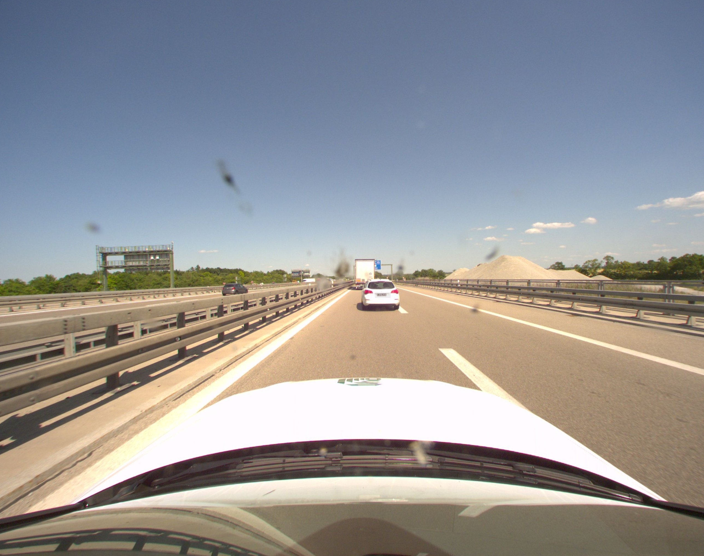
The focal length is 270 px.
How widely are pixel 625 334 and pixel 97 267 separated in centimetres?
7736

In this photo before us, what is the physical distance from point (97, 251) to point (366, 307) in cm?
6937

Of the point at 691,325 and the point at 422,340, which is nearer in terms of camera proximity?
the point at 422,340

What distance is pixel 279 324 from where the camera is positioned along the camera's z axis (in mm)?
8439

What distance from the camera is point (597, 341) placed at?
601 centimetres

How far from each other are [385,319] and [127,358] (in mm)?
7563

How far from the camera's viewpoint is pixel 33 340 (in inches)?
102

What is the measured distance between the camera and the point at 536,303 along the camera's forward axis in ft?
43.5

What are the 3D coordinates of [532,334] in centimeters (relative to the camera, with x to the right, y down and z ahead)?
(468, 144, 684)

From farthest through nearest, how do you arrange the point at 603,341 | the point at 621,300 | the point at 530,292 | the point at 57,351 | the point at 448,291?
the point at 448,291
the point at 530,292
the point at 621,300
the point at 603,341
the point at 57,351

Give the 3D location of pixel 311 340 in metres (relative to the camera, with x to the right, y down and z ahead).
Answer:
(-1.02, 1.54, 6.69)

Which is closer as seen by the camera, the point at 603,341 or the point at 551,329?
the point at 603,341

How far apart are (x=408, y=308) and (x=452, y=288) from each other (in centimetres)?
1599

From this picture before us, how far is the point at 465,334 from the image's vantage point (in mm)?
7035

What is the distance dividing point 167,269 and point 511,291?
212 ft

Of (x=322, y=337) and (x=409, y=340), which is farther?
(x=322, y=337)

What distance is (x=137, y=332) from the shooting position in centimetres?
601

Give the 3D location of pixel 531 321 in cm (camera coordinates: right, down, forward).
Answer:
(601, 142, 880)

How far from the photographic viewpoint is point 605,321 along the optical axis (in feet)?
28.0

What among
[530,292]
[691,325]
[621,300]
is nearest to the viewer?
[691,325]

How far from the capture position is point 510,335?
6.87m

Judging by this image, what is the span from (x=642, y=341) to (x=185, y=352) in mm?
9662

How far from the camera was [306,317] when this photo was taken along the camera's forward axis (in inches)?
415
